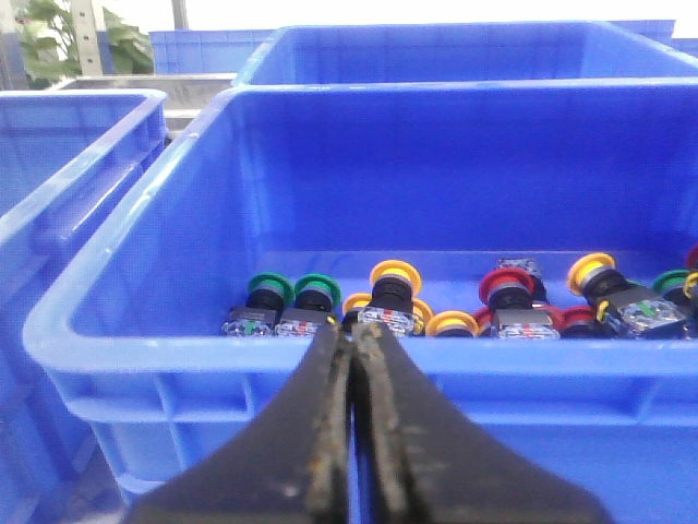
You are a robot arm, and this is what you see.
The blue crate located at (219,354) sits 0.183 m from the camera.
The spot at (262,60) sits 0.564 m from the camera.
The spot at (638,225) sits 0.497 m from the camera.
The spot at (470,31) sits 0.711 m from the camera.
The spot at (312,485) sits 0.066 m from the camera.
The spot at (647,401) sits 0.188 m from the camera.
